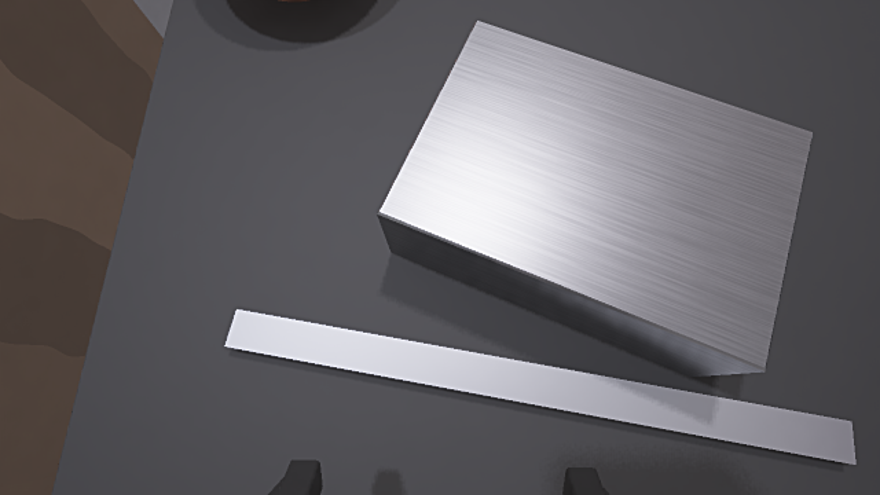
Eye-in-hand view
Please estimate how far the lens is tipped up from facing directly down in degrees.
18
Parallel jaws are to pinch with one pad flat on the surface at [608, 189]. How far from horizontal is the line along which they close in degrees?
90
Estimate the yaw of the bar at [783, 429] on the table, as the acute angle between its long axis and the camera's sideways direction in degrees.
10
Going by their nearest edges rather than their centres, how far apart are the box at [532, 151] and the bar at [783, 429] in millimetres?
6
